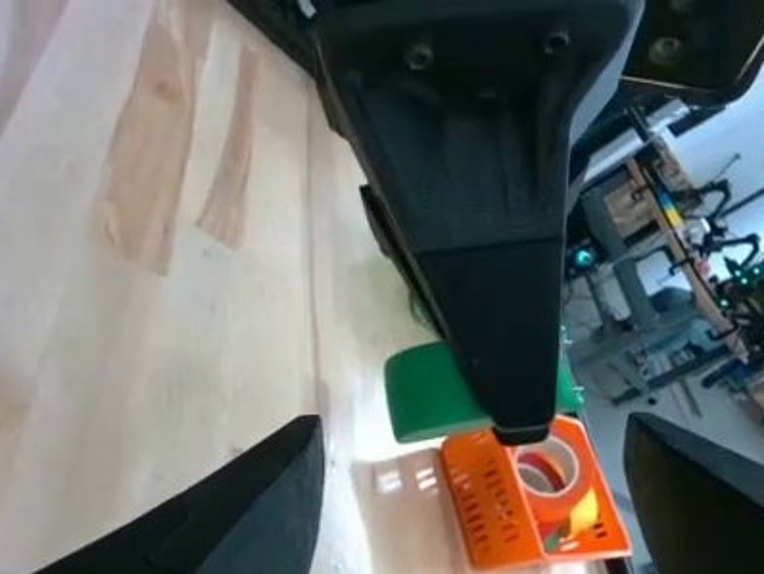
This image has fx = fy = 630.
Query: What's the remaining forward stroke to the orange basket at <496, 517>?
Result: about 9.2 in
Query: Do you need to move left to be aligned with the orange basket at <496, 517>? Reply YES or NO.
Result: NO
